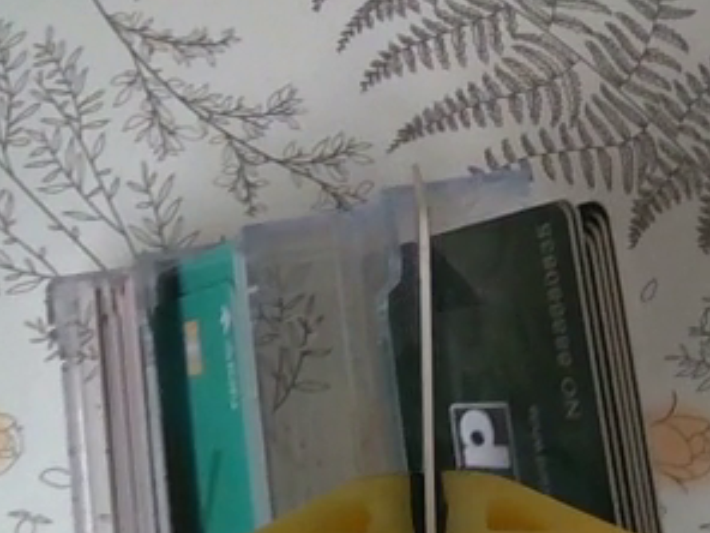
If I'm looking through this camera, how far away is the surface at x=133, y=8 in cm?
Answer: 24.7 centimetres
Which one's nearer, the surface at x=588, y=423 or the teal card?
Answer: The surface at x=588, y=423
